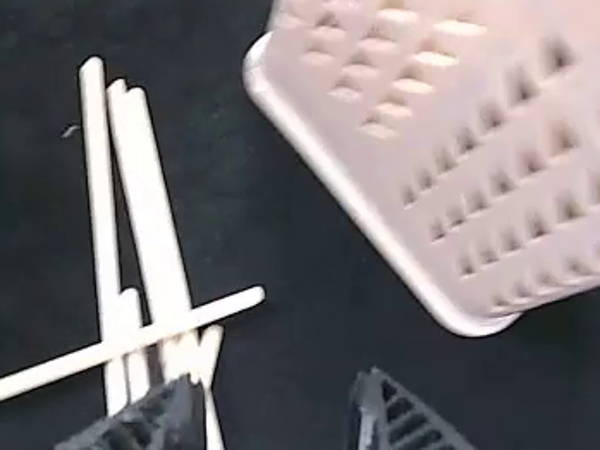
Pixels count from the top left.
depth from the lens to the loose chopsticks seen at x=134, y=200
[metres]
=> ~0.275 m
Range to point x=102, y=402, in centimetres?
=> ~25.5 cm
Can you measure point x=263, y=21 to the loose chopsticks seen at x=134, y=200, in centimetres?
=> ~8.5 cm
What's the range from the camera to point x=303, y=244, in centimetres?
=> ~28.3 cm
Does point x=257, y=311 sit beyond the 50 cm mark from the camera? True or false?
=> false
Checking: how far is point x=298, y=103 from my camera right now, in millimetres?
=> ~285 mm
